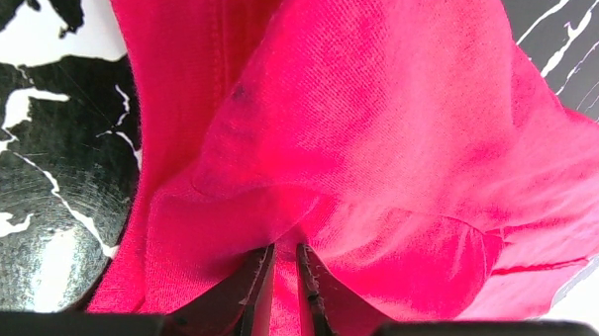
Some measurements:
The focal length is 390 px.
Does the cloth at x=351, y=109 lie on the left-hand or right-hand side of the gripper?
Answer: right
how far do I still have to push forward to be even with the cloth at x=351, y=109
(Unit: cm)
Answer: 1.0
